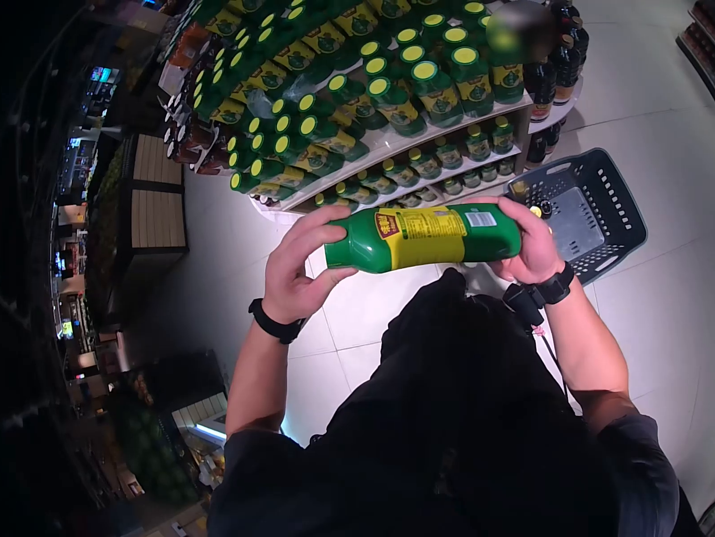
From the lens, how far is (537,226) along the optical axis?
0.269m

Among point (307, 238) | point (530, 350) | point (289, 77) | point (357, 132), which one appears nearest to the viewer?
point (307, 238)

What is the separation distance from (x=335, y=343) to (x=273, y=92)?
1.481 m

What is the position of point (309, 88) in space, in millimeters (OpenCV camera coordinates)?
(-141, -465, 598)

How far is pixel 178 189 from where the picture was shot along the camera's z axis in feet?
8.090

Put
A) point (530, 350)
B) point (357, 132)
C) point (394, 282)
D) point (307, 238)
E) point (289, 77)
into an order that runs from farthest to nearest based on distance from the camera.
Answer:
1. point (394, 282)
2. point (357, 132)
3. point (289, 77)
4. point (530, 350)
5. point (307, 238)

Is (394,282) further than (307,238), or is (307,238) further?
(394,282)

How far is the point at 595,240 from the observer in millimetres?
974

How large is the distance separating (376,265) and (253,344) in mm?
197

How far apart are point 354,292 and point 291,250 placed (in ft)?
4.510

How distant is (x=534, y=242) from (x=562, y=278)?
70mm

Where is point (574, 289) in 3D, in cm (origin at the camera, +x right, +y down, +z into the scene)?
(28.1, 2.6, 27.7)

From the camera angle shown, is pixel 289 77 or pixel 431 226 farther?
pixel 289 77

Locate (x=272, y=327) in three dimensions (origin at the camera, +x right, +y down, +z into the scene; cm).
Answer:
(-10.8, 7.3, 32.8)

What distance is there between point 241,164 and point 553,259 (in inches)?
28.84

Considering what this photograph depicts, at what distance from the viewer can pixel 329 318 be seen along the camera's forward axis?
1.751 metres

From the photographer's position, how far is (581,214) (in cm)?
100.8

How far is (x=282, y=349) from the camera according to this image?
344 mm

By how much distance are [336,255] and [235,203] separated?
207.8 centimetres

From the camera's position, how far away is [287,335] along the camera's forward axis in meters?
0.342

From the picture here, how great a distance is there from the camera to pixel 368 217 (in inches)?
10.93

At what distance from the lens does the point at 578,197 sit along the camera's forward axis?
3.329 feet
